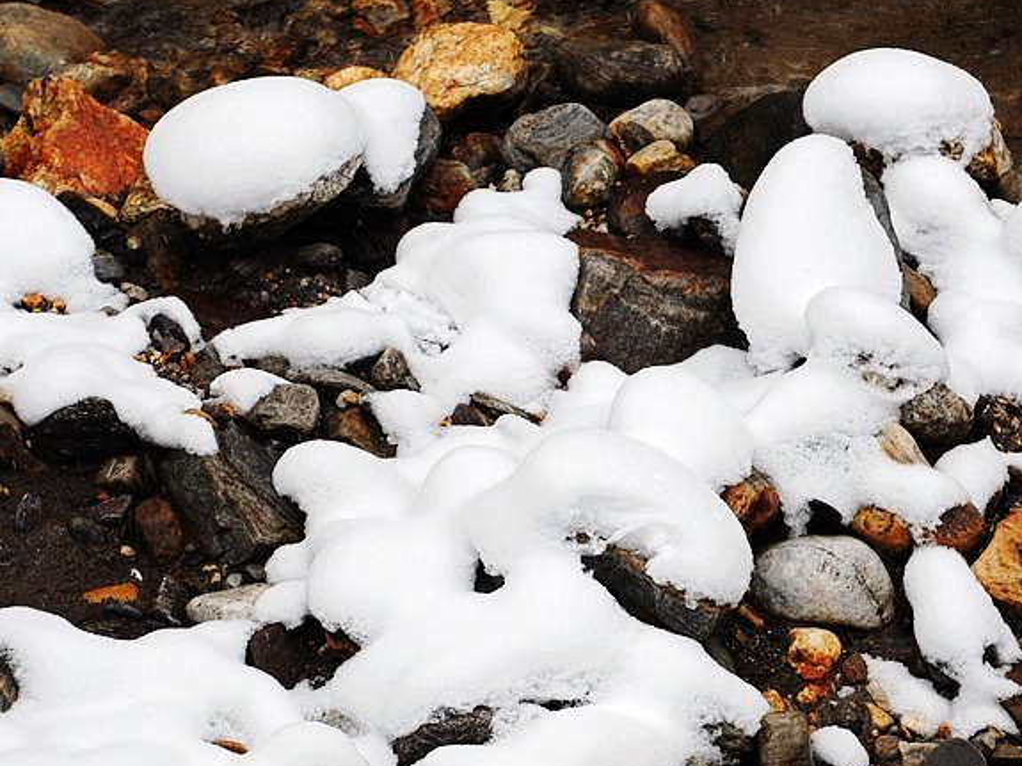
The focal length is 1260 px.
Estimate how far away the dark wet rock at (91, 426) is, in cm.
397.7
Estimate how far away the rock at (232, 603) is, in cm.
360.5
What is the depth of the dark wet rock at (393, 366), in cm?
436.7
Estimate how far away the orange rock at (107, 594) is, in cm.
369.5
